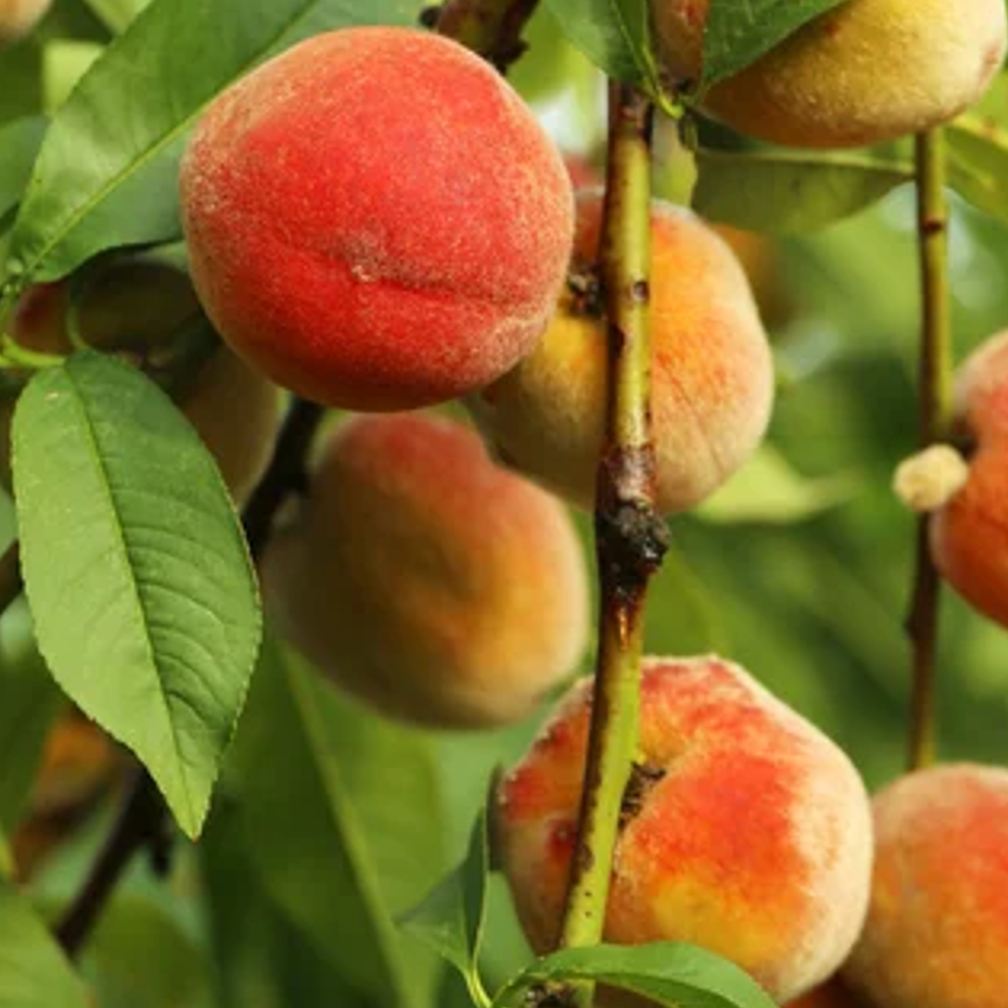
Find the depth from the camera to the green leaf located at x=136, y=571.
about 649mm

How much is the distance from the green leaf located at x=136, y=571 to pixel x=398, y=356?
about 55mm

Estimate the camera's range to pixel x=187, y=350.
about 728mm

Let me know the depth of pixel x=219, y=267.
about 652mm

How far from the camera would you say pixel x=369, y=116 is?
about 643mm

